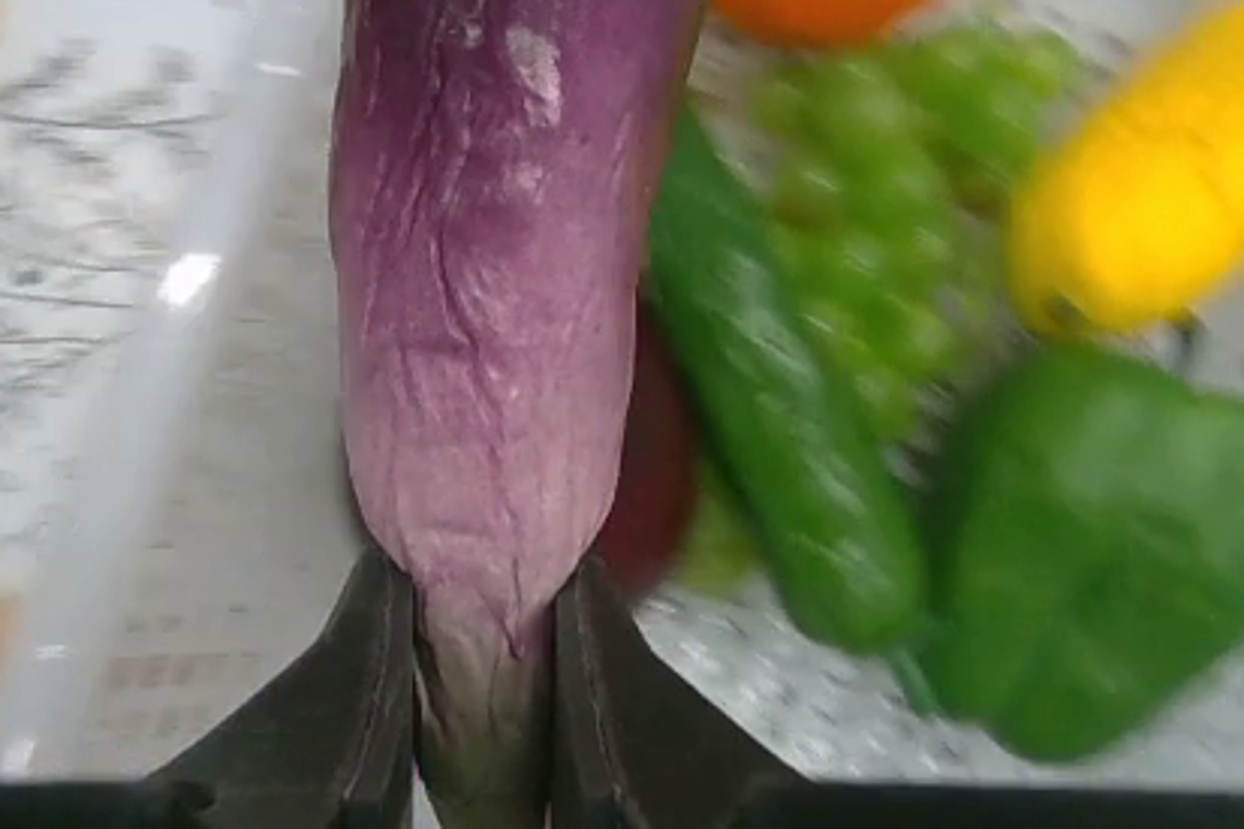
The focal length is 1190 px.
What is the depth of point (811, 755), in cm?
28.9
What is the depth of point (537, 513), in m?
0.12
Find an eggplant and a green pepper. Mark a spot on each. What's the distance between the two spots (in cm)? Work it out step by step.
Eggplant: at (522, 146), depth ≈ 11.7 cm
Green pepper: at (1125, 541), depth ≈ 24.6 cm
Offset in the image plane ≈ 13.7 cm
Depth offset = 24.6 − 11.7 = 12.9 cm
Straight-line distance = √(offset in the image plane² + depth offset²) = √(13.7² + 12.9²) = 18.8 cm
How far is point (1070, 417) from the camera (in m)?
0.24
